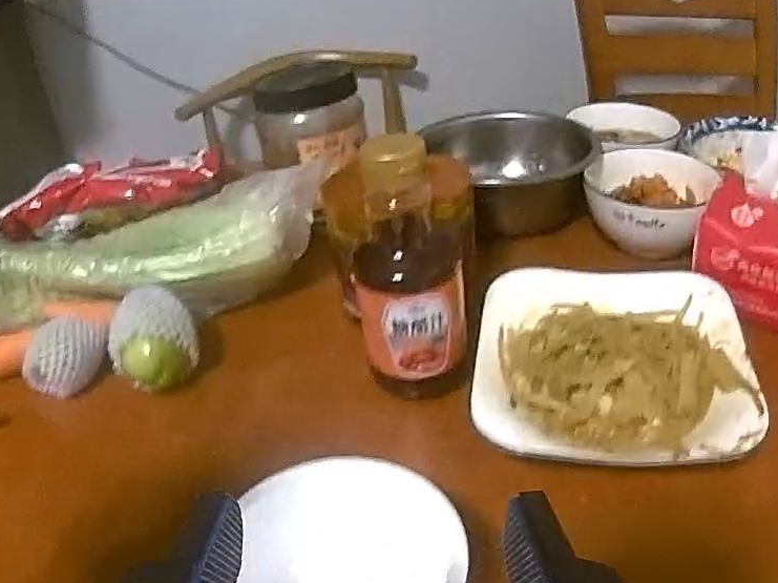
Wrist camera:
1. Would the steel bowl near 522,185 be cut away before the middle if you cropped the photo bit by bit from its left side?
no
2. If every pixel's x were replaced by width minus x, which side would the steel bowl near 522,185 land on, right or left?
left
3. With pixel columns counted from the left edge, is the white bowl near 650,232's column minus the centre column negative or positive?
positive
